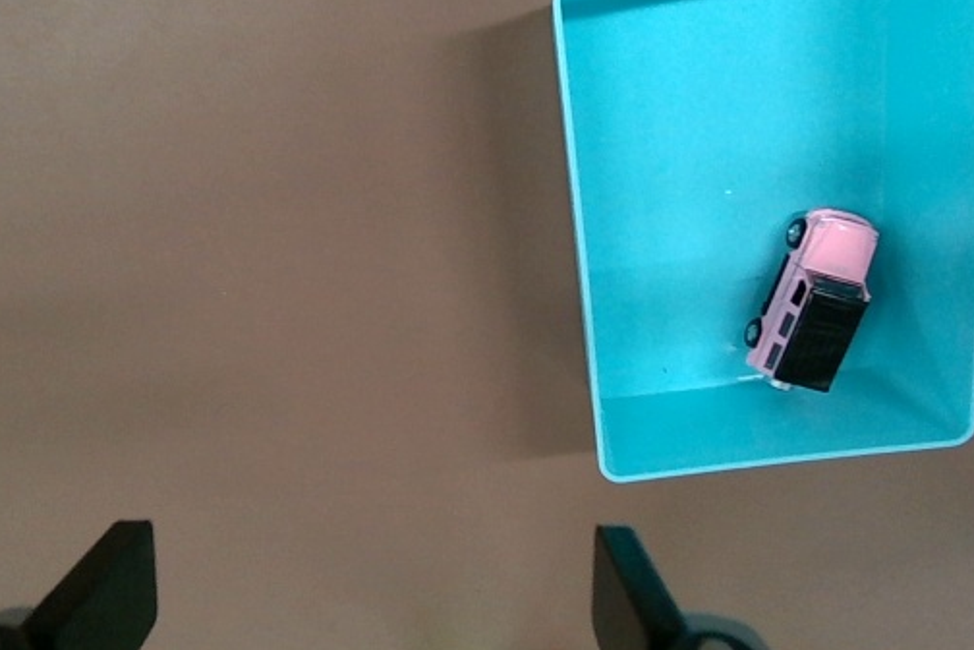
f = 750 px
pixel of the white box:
no white box visible
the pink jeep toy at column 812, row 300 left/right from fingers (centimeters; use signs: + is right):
+26.8
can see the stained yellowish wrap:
nope
